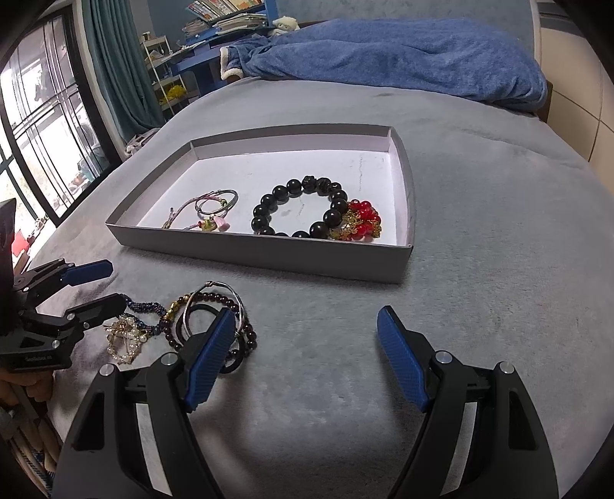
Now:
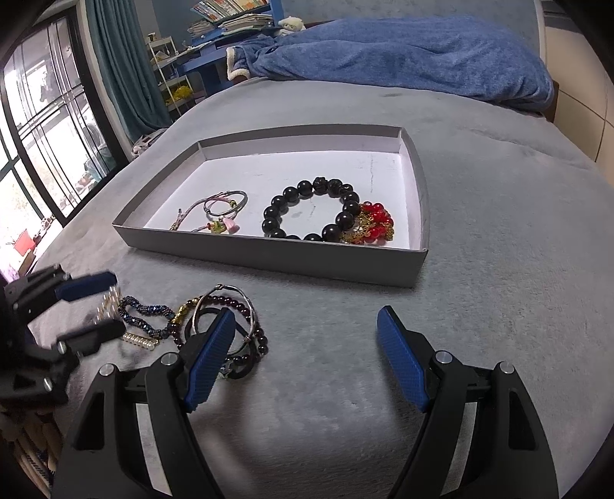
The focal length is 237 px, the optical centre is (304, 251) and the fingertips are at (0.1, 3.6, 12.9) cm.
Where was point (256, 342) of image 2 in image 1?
[245, 337]
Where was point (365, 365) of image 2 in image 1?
[352, 359]
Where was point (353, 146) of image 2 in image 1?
[343, 145]
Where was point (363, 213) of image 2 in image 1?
[351, 211]
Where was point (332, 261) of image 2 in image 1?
[320, 258]
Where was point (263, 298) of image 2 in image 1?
[252, 295]
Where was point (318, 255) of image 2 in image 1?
[306, 252]
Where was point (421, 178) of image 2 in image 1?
[409, 177]
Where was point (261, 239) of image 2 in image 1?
[251, 236]
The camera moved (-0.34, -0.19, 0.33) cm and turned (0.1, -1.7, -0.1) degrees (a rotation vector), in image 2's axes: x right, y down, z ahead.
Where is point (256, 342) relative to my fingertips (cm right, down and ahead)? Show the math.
Same point in image 1: (245, 337)
Lens distortion: small
Corrected for the turn = (245, 337) rotated by (-0.1, 1.7, 0.1) degrees = (252, 337)
Disparity in y = 337 − 342 = -5 px, too small to triangulate
Estimated depth ≈ 13.2 cm
Right of the camera ≈ -2.8 cm
Down from the camera ≈ 5.4 cm
From the fingertips = (right, down, depth) − fingertips = (-2.8, 5.4, 13.2) − (0.1, 3.6, 12.9) = (-2.9, 1.8, 0.3) cm
Between the fingers? maybe
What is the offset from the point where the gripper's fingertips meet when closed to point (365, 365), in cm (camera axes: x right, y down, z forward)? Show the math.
Same point in image 1: (352, 359)
Lens distortion: too large to triangulate
Estimated depth ≈ 11.5 cm
Right of the camera ≈ 3.3 cm
Down from the camera ≈ 6.2 cm
From the fingertips = (right, down, depth) − fingertips = (3.3, 6.2, 11.5) − (0.1, 3.6, 12.9) = (3.2, 2.6, -1.4) cm
Between the fingers? no
